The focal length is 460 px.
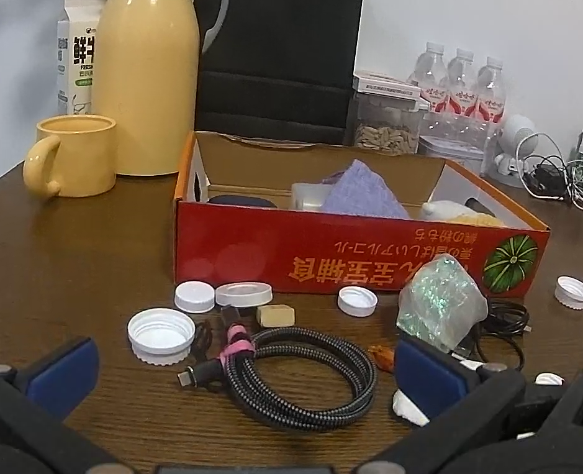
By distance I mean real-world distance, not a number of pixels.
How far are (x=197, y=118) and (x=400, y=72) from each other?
0.377 m

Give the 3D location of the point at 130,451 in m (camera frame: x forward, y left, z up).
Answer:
(0.203, 0.078, -0.107)

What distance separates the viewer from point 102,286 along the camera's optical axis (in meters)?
0.331

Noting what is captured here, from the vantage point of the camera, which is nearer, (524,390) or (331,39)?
(524,390)

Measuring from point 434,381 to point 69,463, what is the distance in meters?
0.093

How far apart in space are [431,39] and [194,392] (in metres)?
0.750

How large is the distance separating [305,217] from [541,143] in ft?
2.435

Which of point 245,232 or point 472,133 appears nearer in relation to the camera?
point 245,232

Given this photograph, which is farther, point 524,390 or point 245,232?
point 245,232

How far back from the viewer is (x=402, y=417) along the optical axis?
0.249m

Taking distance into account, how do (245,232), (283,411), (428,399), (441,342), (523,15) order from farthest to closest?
(523,15)
(245,232)
(441,342)
(283,411)
(428,399)

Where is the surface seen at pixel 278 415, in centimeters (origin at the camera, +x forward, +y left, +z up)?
(22.9, 0.5, -9.3)

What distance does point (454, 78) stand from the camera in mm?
780

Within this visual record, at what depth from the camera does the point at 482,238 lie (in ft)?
1.195

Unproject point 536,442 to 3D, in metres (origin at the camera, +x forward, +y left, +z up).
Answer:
(0.064, -0.041, -0.034)

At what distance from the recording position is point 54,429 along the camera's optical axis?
6.7 cm

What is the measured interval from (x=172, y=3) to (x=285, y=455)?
0.506 meters

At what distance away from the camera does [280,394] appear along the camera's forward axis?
0.851ft

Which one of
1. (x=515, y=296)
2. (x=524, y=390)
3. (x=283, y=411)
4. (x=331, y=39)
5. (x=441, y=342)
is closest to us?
(x=524, y=390)

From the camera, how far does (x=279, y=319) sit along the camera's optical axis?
0.980 ft

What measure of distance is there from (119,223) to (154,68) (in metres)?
0.203

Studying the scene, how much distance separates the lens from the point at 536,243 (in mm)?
379

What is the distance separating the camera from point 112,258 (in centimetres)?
37.1
